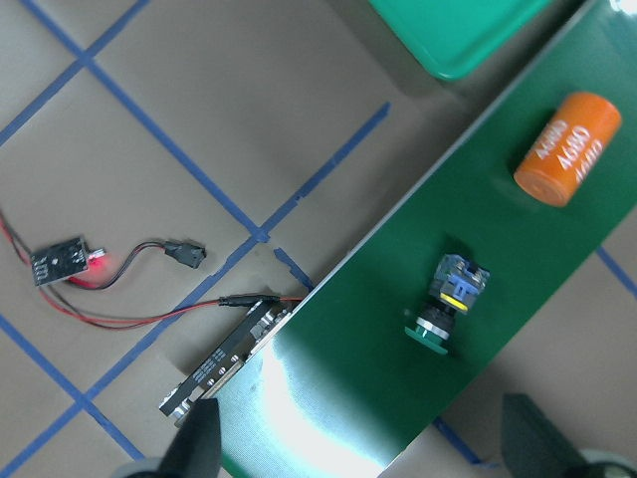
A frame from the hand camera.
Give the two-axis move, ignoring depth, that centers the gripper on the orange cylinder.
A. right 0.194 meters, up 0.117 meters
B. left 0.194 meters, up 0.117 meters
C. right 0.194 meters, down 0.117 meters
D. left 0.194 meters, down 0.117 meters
A

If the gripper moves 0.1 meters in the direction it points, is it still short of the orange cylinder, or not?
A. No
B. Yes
B

